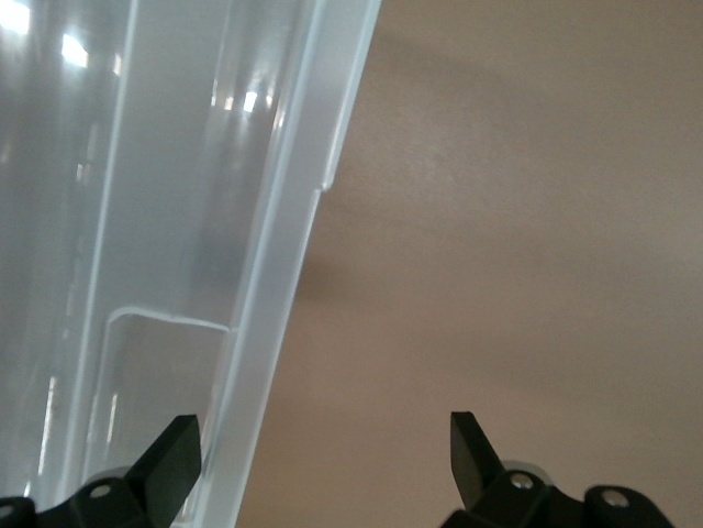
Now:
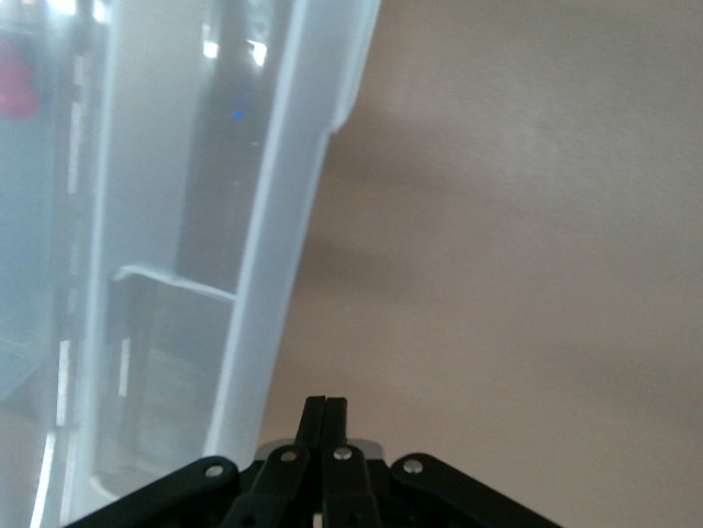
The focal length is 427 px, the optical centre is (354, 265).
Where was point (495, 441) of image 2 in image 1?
[417, 434]
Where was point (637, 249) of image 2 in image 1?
[517, 257]
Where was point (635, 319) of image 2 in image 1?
[519, 315]
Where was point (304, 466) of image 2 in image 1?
on the gripper
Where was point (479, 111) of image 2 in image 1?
[388, 146]
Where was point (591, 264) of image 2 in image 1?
[484, 272]
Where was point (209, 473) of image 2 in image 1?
on the gripper
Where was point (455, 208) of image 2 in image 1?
[371, 230]
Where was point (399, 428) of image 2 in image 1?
[330, 436]
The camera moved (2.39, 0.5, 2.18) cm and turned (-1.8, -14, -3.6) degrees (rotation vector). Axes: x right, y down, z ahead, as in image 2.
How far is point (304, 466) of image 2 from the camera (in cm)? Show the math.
Same point in image 1: it moves with the camera, so can't triangulate
Depth by eye ≈ 11.3 cm
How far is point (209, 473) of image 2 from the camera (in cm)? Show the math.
Same point in image 1: it moves with the camera, so can't triangulate
Depth by eye ≈ 10.7 cm
